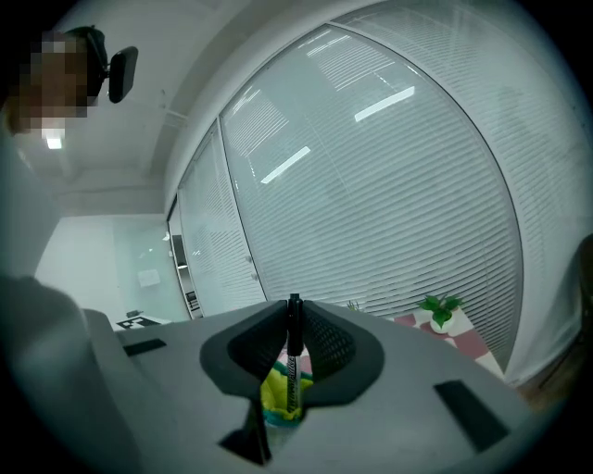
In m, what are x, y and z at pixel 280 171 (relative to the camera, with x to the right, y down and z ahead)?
(-0.073, -0.286, 0.593)

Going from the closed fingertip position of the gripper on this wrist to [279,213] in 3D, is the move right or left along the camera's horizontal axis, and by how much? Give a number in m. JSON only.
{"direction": "left", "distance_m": 0.070}

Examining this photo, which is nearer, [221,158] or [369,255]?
[369,255]

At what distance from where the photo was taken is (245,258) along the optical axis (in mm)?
746

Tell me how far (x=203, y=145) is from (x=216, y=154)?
1.179ft

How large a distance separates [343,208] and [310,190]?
0.147 metres

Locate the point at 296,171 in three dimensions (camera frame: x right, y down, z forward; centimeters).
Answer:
(-0.2, -26.5, 55.2)

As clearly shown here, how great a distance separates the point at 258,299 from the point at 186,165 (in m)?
1.501

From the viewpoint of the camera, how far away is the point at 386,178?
0.383m

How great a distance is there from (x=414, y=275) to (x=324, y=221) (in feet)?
1.174

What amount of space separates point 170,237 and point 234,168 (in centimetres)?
206.3

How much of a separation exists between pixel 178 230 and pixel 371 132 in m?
2.829

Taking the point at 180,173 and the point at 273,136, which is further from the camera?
the point at 180,173

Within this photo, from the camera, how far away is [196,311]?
1891mm

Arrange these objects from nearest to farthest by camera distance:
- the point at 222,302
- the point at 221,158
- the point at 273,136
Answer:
the point at 273,136 → the point at 221,158 → the point at 222,302

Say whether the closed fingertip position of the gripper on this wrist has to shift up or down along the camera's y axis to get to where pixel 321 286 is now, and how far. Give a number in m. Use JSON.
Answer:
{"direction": "down", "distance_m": 0.151}

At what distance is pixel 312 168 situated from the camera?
1.686 ft

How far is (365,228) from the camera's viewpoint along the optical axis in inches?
17.18

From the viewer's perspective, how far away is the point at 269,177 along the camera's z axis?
63.0 centimetres

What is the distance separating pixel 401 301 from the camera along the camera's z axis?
38.2 cm

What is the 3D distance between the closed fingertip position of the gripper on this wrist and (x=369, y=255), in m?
0.414

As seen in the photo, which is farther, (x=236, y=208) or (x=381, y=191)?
(x=236, y=208)

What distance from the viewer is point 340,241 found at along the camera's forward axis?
1.590 feet

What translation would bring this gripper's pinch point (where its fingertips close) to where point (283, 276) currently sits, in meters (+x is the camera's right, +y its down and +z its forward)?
(-0.051, 0.136, 0.523)

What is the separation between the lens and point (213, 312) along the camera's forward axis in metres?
1.067

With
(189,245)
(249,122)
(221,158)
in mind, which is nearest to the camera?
(249,122)

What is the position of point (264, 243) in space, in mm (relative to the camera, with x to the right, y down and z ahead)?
(-157, 42, 675)
